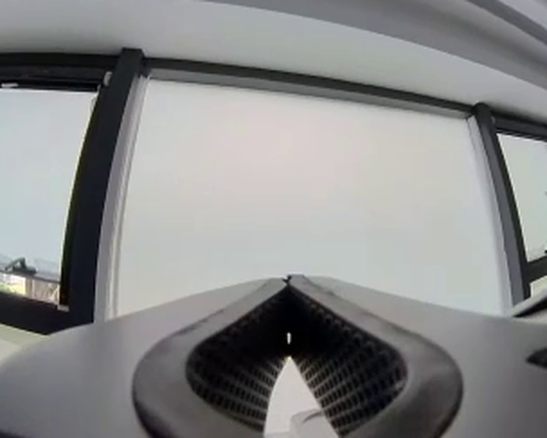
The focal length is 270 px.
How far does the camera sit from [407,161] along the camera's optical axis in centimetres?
105.5

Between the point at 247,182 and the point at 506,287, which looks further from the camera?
the point at 506,287

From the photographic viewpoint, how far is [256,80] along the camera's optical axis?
0.913 meters

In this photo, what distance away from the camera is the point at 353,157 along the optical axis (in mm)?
1000

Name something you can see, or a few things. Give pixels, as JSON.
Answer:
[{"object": "window", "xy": [299, 195]}]

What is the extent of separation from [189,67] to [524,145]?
1.850 meters

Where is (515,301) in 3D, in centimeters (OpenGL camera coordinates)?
(108.3, -44.5, -101.6)

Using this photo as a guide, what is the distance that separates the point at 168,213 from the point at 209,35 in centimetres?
58.8

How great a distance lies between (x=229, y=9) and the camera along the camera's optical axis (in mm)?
618

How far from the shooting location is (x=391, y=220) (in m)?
0.995

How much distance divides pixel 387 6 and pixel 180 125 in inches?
34.57

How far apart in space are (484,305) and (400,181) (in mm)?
697

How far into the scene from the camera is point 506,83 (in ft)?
2.984

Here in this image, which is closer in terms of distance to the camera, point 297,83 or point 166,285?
point 166,285

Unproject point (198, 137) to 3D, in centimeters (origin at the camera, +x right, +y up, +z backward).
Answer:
(-25.9, 27.0, -88.4)

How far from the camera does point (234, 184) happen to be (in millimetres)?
889

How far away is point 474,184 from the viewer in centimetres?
112.4
